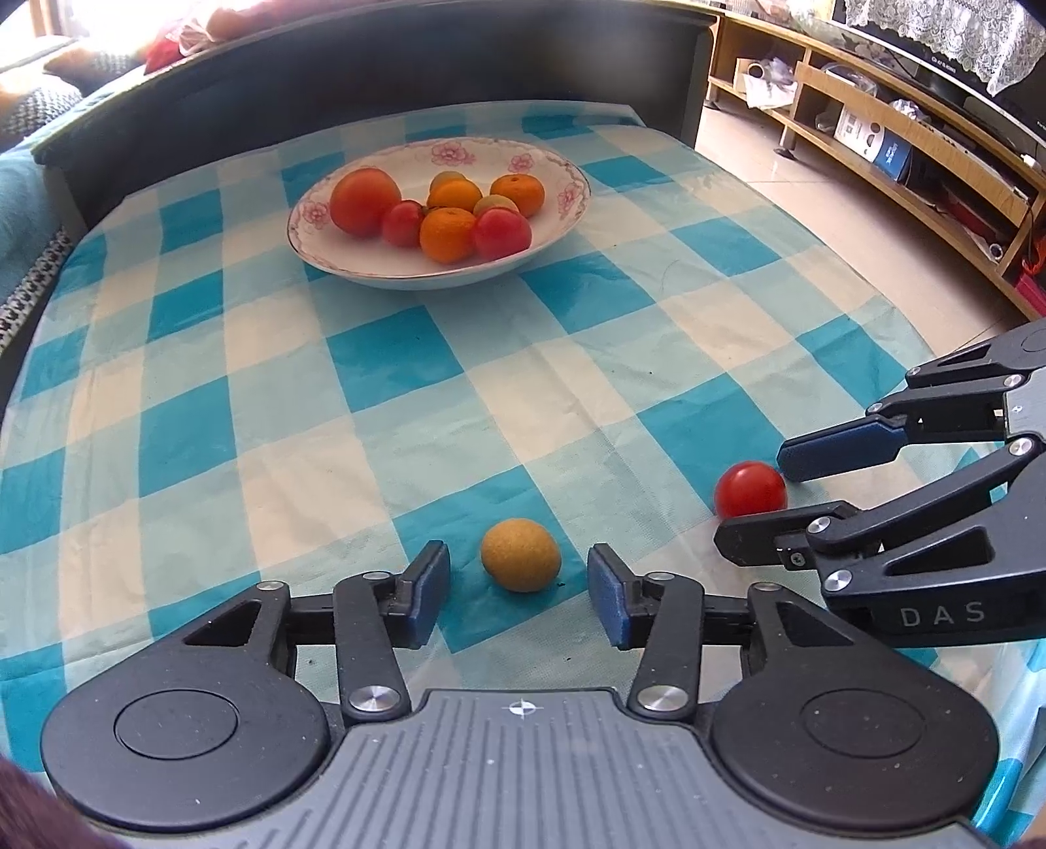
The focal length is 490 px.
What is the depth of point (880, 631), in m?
0.083
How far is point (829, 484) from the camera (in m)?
0.185
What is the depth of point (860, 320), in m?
0.243
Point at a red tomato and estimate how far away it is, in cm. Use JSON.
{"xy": [749, 488], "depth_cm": 16.4}
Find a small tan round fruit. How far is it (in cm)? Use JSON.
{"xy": [520, 556], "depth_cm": 14.7}
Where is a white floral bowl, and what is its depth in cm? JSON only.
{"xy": [563, 226], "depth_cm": 24.6}
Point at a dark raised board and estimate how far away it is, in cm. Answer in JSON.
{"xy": [327, 85], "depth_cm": 29.1}
